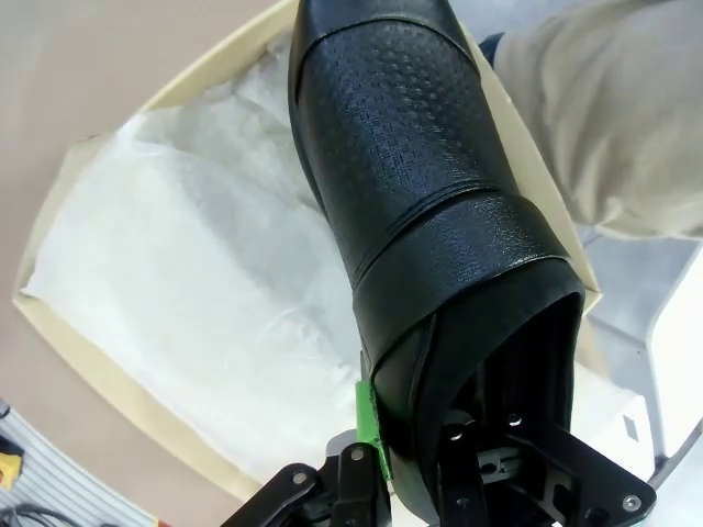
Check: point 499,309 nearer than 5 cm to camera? no
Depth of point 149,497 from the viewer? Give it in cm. 41.7 cm
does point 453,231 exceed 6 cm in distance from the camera yes
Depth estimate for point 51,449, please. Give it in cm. 36.4 cm
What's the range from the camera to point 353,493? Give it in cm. 8.7 cm
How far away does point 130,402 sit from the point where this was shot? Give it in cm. 34.0 cm
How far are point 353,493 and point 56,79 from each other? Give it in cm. 38.8 cm
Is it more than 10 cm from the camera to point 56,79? yes
